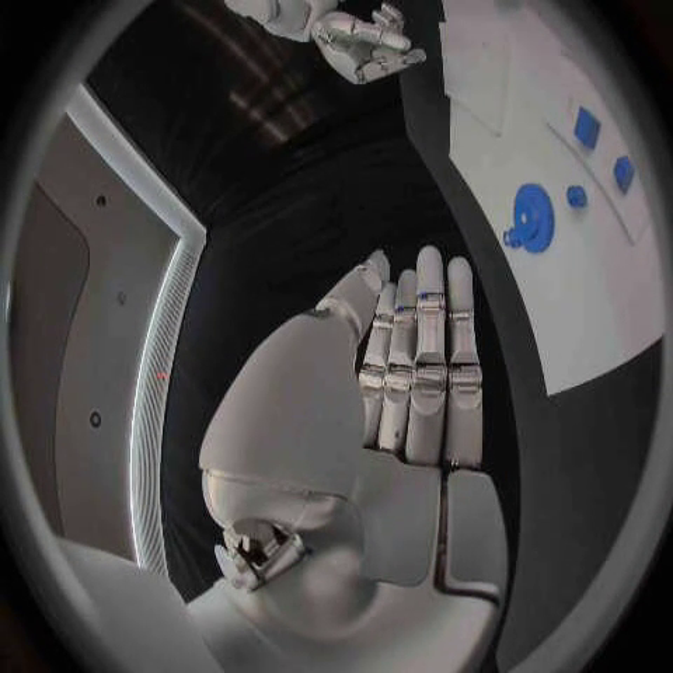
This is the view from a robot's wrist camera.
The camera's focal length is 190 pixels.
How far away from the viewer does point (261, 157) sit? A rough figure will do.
That's 109 centimeters.
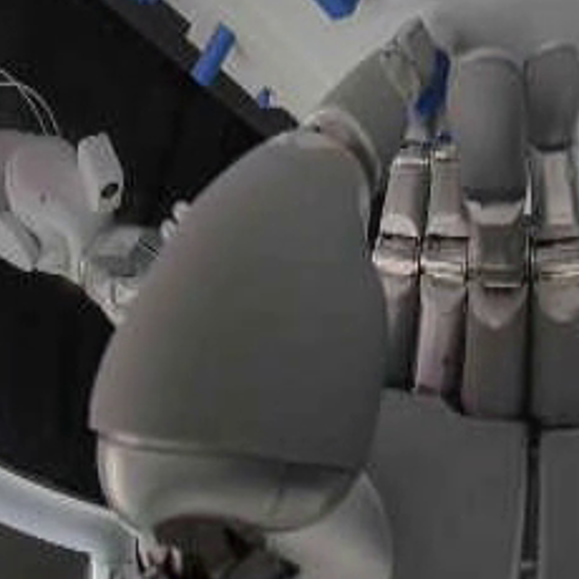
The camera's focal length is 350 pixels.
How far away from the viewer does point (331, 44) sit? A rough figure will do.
That's 16 centimeters.
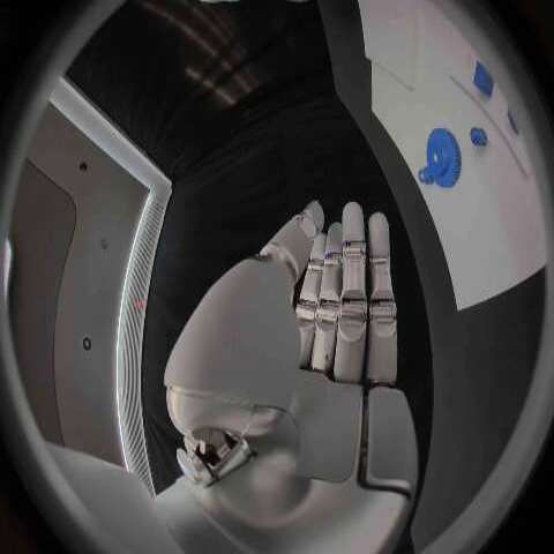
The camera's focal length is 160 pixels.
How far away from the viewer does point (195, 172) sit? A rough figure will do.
That's 133 centimeters.
